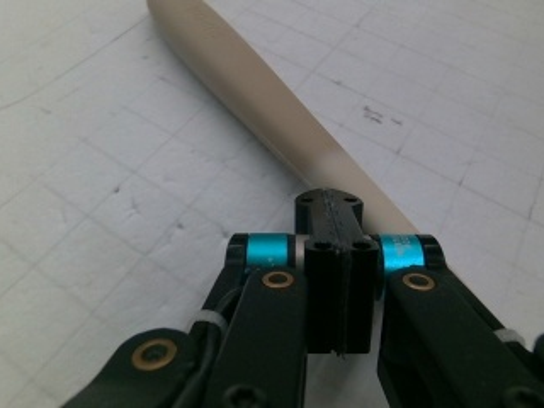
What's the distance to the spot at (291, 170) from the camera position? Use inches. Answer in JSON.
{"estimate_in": 4.7}
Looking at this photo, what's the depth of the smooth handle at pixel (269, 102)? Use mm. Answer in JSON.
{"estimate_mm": 117}
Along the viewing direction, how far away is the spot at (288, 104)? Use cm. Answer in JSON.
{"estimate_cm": 11.8}
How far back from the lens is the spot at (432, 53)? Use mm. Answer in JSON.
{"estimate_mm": 160}
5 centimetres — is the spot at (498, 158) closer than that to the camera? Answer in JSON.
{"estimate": false}
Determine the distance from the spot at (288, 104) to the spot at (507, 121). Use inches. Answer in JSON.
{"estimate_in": 3.6}
